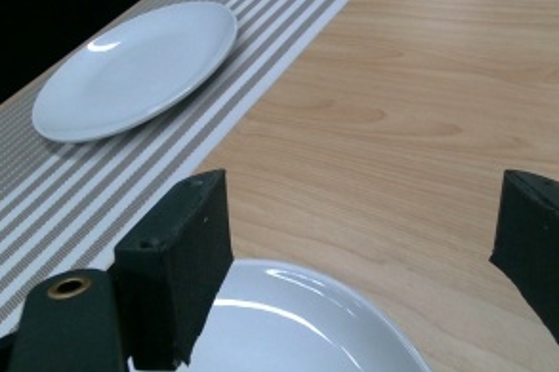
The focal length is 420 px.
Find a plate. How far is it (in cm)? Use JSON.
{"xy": [140, 67], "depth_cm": 40.8}
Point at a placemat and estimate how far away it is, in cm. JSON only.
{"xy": [37, 201], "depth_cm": 31.4}
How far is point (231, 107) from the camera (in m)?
0.322
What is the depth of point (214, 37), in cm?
39.4
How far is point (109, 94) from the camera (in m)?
0.392
